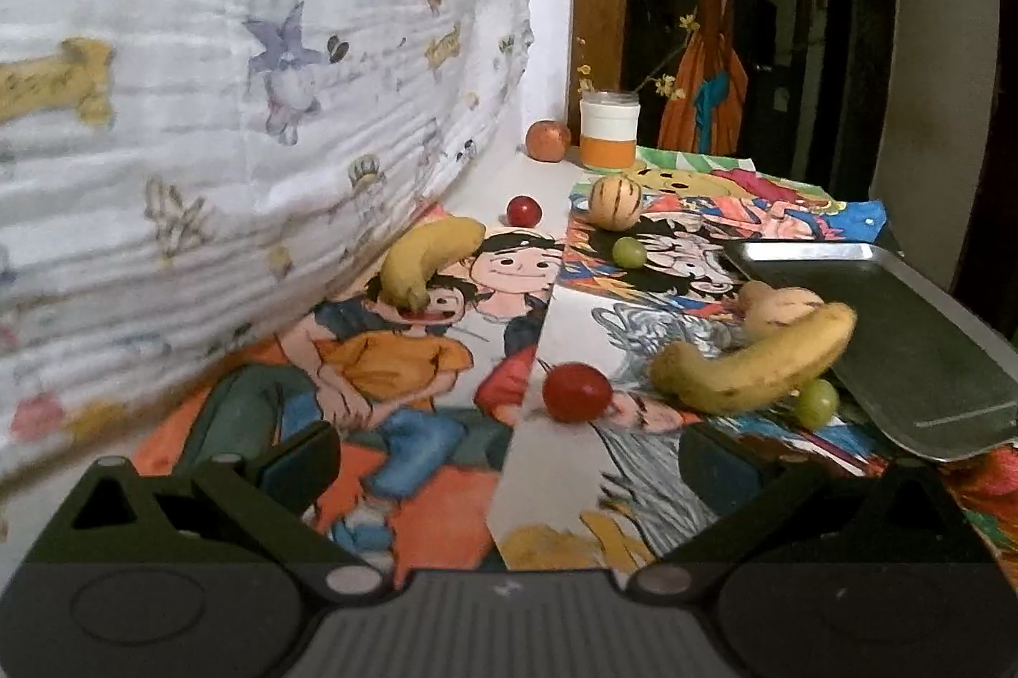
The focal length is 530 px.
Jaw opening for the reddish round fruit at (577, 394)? 3.1 cm
